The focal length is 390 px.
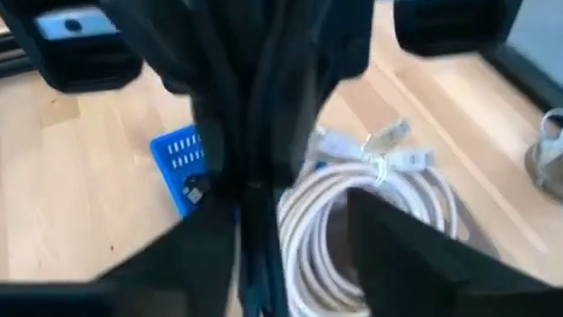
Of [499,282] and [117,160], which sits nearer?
[499,282]

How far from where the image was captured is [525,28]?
82.72 inches

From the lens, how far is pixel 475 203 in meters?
0.461

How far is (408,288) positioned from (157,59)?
74mm

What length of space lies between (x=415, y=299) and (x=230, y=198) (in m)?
0.046

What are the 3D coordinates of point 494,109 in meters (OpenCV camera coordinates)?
(0.289, -0.068, 0.545)

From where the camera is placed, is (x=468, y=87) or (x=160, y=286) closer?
(x=160, y=286)

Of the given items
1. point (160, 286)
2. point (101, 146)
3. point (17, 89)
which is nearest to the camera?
point (160, 286)

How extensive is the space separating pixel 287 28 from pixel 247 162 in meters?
0.034

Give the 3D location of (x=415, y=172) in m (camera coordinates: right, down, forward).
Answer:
(0.110, 0.011, 0.332)

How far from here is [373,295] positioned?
9.1cm

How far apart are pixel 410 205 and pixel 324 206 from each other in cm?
7.2

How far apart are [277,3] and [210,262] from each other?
2.32 inches

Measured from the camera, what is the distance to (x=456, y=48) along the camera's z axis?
15.3cm

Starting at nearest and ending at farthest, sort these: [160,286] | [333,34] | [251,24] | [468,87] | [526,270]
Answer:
[160,286], [251,24], [333,34], [526,270], [468,87]

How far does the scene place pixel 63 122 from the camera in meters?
0.476

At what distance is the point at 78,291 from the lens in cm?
3.4

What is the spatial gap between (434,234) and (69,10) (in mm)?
140

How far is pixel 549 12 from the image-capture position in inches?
86.20

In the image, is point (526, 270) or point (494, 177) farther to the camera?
point (494, 177)

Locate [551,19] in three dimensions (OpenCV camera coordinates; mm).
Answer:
(1458, -752, 2154)

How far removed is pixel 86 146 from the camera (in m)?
0.458

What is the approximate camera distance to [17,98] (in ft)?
1.611
